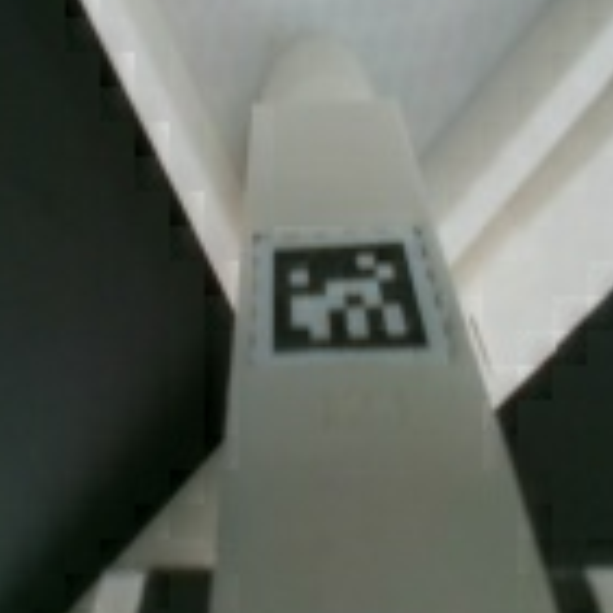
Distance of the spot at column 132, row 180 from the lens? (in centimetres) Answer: Looks like 18.1 cm.
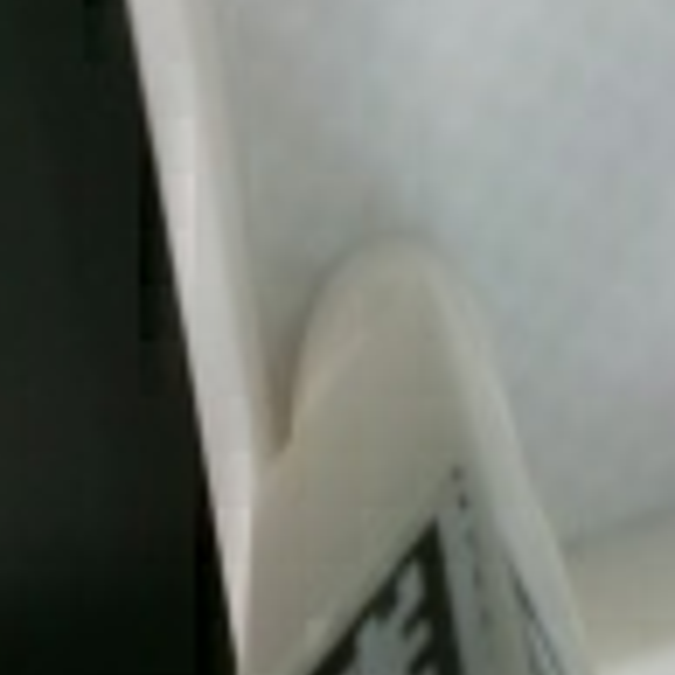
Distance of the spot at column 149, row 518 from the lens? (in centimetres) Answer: Looks like 18.4 cm.
